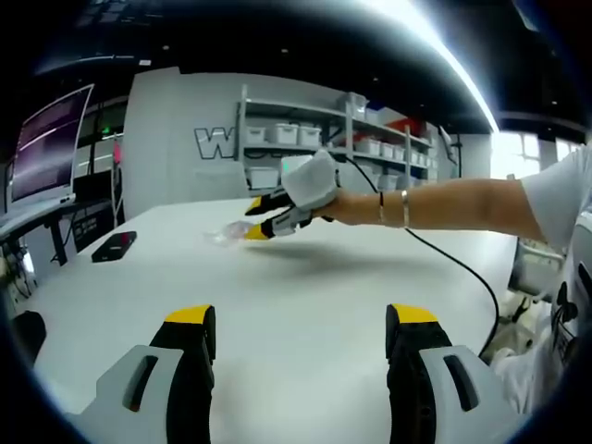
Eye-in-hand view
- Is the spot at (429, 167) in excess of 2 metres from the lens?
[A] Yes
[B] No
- A
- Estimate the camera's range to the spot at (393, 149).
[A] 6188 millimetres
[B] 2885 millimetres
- B
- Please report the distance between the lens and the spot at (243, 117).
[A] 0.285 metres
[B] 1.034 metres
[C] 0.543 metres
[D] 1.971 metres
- D
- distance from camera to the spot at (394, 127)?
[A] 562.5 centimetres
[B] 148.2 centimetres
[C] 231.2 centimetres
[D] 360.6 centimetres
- D
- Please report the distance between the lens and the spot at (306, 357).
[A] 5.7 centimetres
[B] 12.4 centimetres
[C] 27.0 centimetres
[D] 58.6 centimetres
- B
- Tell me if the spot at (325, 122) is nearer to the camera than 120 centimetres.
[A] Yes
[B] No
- B
